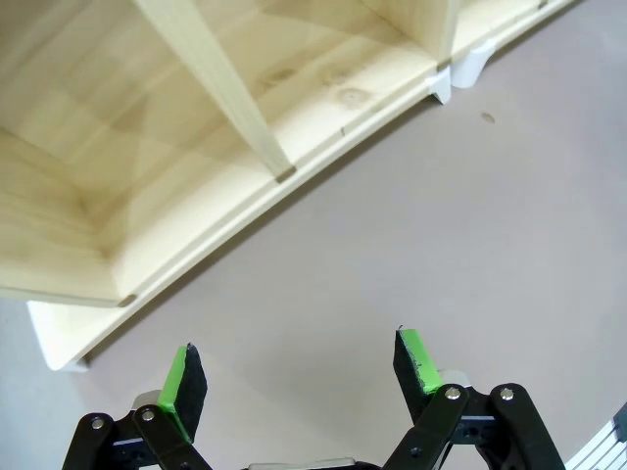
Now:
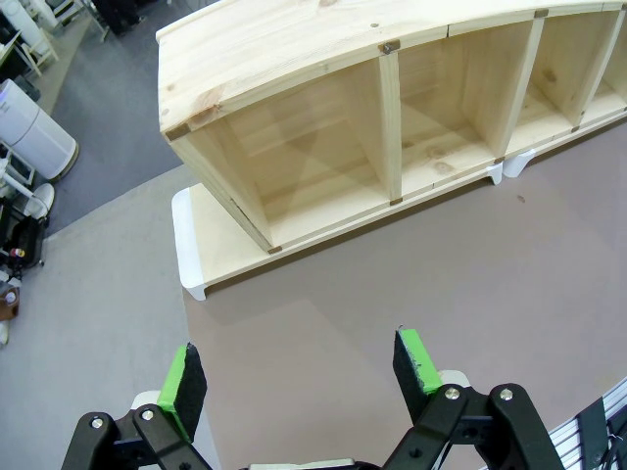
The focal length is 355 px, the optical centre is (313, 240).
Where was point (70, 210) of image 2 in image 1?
out of view
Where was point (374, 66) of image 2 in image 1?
out of view
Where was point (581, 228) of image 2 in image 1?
[581, 147]
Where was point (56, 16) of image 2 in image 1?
out of view
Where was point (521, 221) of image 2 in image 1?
[495, 153]
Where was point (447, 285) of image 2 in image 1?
[401, 284]
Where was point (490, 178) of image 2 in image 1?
[434, 96]
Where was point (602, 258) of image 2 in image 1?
[615, 185]
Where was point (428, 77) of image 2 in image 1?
out of view
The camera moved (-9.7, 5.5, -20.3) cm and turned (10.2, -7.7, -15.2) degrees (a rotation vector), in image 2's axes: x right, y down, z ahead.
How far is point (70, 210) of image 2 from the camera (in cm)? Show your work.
Same point in image 1: out of view, so can't triangulate
Depth by eye ≈ 206.1 cm
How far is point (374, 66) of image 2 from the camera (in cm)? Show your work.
Same point in image 1: out of view, so can't triangulate
Depth by eye ≈ 30.6 cm
